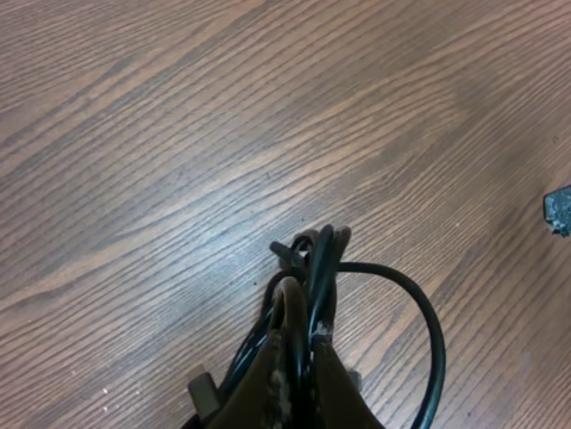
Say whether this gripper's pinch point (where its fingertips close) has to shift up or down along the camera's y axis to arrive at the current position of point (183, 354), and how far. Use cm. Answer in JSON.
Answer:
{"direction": "down", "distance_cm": 6.0}

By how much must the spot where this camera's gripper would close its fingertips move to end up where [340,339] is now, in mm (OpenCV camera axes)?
(37, 57, 185)

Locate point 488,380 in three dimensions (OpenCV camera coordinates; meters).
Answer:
(0.157, 0.128, 0.289)

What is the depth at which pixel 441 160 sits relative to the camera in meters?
0.329

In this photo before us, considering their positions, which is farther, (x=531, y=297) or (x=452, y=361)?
(x=531, y=297)

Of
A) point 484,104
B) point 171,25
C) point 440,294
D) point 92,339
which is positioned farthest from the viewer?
point 484,104

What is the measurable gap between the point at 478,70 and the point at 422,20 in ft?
0.237

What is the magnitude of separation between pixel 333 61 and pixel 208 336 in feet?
0.812

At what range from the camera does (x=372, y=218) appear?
0.307m

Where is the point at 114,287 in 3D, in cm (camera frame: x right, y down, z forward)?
(-11.5, 5.0, 26.7)

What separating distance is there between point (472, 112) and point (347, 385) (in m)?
0.347

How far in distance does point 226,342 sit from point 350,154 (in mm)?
174

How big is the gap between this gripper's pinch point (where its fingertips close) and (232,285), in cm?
18.9

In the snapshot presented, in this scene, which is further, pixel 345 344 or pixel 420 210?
pixel 420 210

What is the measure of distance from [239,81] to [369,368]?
245 millimetres

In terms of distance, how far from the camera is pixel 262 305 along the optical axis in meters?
0.278

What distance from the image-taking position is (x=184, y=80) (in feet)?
1.023

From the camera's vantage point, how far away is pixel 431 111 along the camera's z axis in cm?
34.0

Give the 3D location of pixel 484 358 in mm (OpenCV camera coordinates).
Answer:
(156, 112, 293)

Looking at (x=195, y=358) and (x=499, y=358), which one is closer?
(x=195, y=358)

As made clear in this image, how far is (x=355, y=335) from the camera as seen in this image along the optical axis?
11.12 inches

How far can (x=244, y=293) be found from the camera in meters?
0.279

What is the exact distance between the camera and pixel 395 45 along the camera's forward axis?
35.2 cm

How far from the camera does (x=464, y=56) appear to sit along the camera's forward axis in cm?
36.1

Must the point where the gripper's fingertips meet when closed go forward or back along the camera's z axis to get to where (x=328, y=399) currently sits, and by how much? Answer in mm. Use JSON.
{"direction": "back", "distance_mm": 33}

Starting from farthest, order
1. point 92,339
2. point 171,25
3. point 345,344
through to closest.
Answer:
point 171,25 > point 345,344 > point 92,339

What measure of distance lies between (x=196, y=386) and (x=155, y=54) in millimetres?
252
